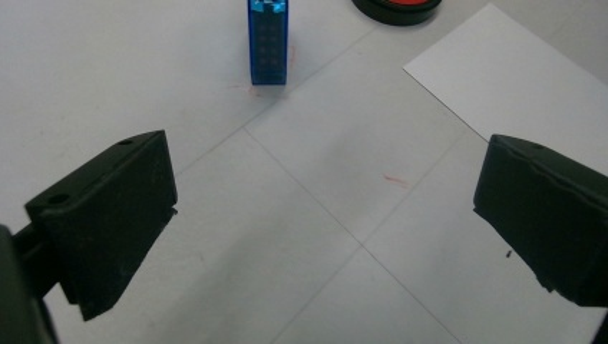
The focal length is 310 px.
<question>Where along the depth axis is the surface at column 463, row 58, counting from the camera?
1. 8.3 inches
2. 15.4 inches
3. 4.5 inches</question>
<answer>1</answer>
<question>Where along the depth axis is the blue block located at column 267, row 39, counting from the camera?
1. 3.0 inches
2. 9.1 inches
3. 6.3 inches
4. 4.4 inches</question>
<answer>3</answer>
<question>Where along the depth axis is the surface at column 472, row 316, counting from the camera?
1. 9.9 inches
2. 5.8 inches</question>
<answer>2</answer>
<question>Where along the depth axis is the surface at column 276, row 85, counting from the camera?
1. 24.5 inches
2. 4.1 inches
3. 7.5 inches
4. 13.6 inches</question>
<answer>3</answer>
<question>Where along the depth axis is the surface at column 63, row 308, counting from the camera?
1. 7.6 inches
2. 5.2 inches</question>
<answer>2</answer>
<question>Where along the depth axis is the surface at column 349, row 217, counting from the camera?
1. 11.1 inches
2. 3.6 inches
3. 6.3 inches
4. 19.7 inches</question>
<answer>3</answer>
